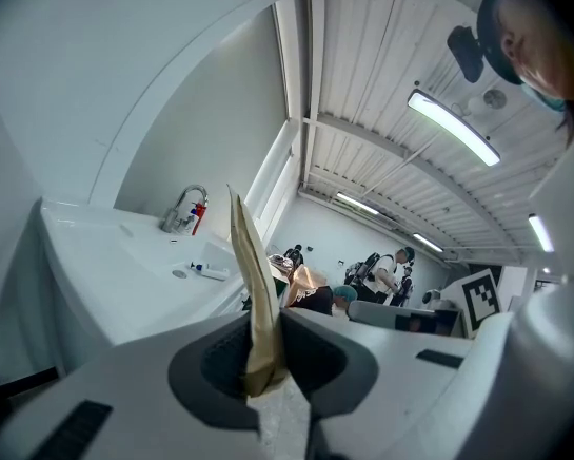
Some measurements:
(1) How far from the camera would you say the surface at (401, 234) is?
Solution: 433.0 centimeters
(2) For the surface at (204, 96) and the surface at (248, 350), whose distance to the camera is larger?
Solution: The surface at (204, 96)
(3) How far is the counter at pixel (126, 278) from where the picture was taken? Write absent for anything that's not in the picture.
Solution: 24.9 centimeters
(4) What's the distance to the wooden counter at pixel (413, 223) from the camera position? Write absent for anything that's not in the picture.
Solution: absent
